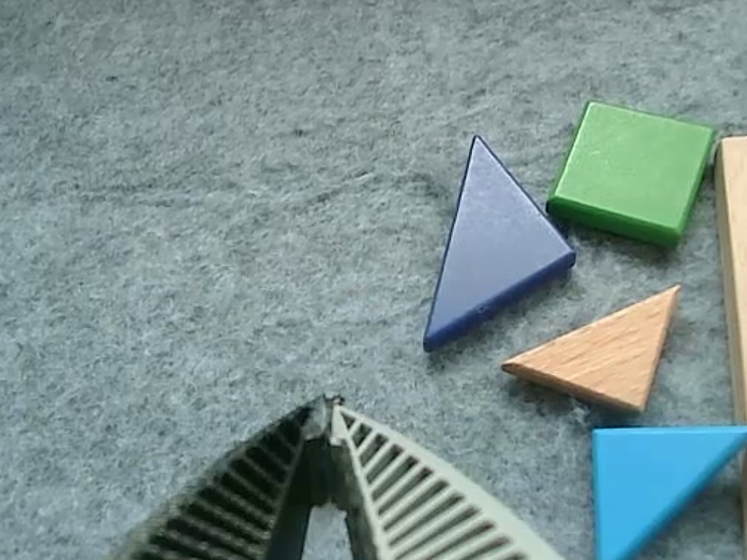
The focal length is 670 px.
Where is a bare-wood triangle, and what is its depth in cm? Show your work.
Location: (611, 355)
Opposite edges: (589, 324), (627, 409)
Size in pixels = sqrt((627 - 589)^2 + (409 - 324)^2) = 93 px
Actual size ≈ 2.2 cm
Distance = focal length * actual size / size in pixels = 670 * 2.2 / 93 = 15.8 cm
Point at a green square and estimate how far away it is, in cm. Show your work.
Location: (629, 169)
Opposite edges: (568, 153), (699, 191)
Size in pixels = sqrt((699 - 568)^2 + (191 - 153)^2) = 136 px
Actual size ≈ 3.4 cm
Distance = focal length * actual size / size in pixels = 670 * 3.4 / 136 = 16.8 cm
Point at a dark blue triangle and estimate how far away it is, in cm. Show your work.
Location: (494, 254)
Opposite edges: (448, 242), (564, 271)
Size in pixels = sqrt((564 - 448)^2 + (271 - 242)^2) = 120 px
Actual size ≈ 3.1 cm
Distance = focal length * actual size / size in pixels = 670 * 3.1 / 120 = 17.3 cm
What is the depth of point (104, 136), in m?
0.230
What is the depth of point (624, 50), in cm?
20.2
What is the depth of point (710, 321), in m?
0.167
